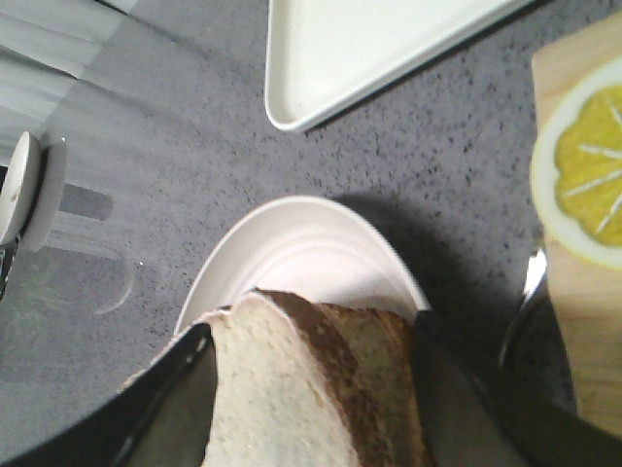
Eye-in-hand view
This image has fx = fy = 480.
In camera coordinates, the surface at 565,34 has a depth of 16.3 centimetres.
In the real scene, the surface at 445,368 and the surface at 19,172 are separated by 97.3 centimetres, point to point.
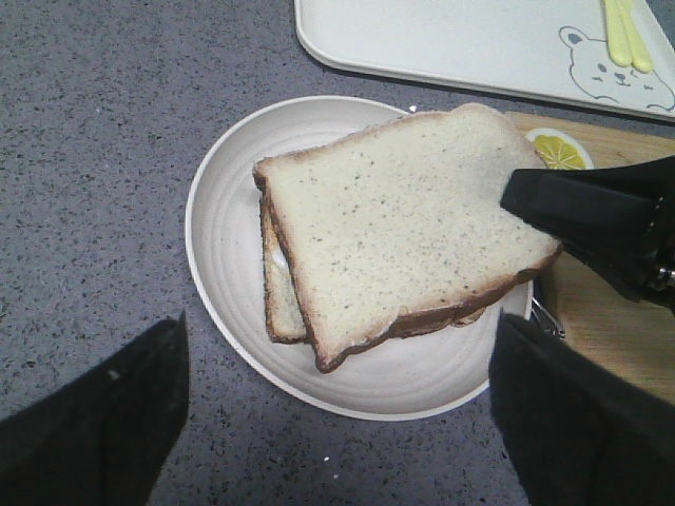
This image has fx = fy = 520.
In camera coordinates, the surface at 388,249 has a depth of 24.8 centimetres.
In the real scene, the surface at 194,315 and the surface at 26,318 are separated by 7.4 centimetres, point to point.
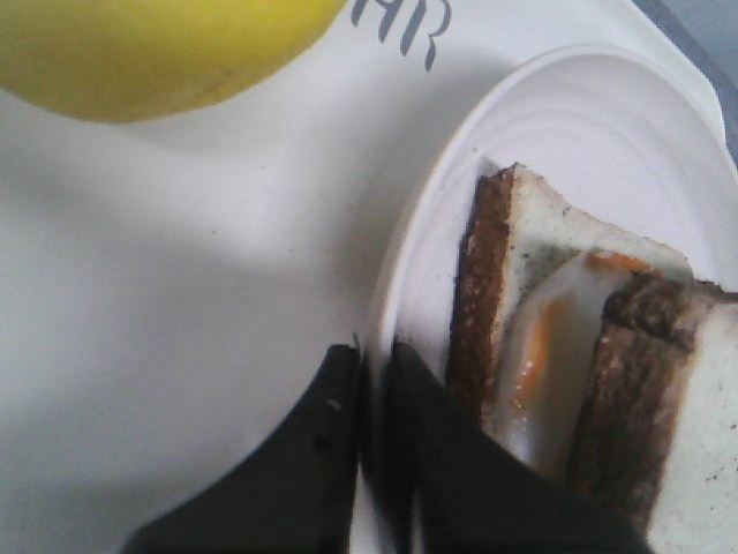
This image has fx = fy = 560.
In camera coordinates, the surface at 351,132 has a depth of 18.3 centimetres.
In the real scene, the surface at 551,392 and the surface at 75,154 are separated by 12.5 centimetres, point to point.
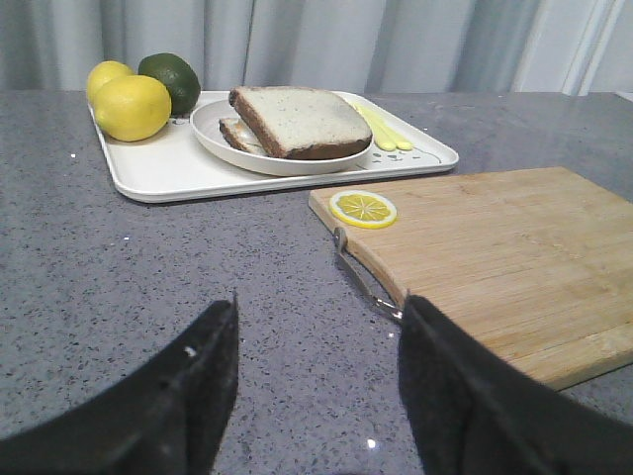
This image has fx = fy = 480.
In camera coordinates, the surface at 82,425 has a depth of 6.6 centimetres.
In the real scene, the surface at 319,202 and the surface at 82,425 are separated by 35.8 centimetres, point to point.
